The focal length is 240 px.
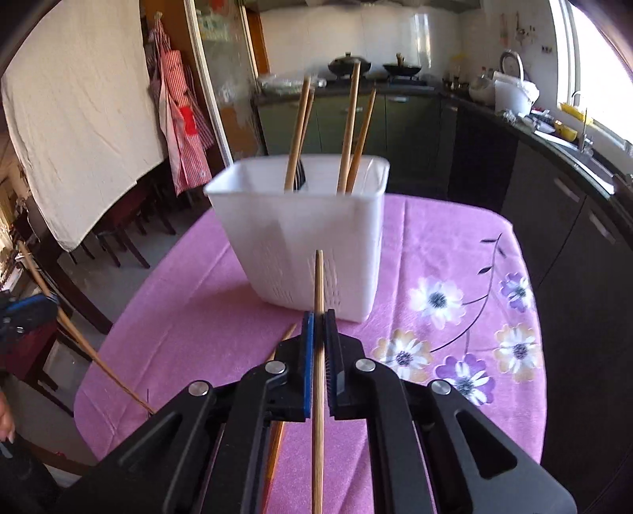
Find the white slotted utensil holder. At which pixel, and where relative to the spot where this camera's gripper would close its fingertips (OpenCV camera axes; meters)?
(301, 233), offset (-0.011, -0.056, 0.048)

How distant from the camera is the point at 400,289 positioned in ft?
0.905

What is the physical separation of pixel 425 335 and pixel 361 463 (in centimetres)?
14.3

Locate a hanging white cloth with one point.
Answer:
(79, 119)

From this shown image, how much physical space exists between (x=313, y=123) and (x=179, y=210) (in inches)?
57.52

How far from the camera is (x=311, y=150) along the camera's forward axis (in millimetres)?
1653

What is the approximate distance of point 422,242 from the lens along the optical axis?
32.5 cm

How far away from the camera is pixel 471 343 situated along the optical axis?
209 millimetres

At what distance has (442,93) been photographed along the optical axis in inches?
45.89

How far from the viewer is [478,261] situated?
28.4cm

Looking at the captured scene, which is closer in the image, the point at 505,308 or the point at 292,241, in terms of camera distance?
the point at 292,241

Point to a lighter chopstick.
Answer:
(319, 277)

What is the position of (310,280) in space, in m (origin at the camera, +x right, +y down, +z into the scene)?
(-0.004, 0.018, 0.220)

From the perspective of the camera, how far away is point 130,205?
53.51 inches

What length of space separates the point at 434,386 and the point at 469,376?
180 millimetres

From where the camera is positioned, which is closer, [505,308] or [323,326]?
[323,326]

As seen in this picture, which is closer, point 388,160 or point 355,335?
point 355,335

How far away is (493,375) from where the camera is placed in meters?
0.178

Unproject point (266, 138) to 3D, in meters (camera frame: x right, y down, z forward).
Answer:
(-0.348, -0.892, 1.599)

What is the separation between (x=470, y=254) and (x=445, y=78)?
1.978m
